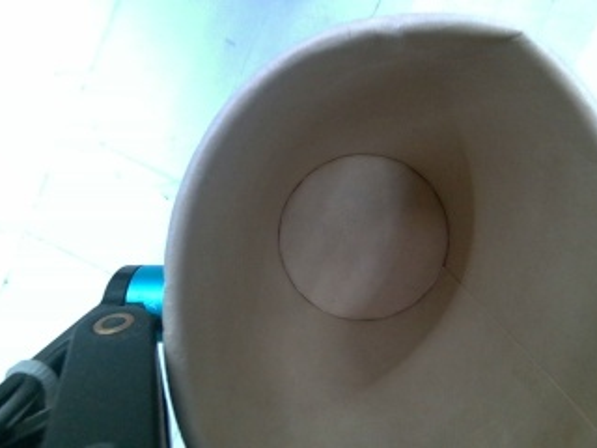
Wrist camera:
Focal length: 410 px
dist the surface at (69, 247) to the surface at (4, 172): 55 mm.
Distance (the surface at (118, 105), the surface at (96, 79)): 19 mm.
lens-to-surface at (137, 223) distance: 231 mm.
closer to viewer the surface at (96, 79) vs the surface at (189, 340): The surface at (189, 340).
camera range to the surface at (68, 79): 229 mm.
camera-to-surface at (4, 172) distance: 238 mm.
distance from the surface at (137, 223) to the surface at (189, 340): 181 mm.
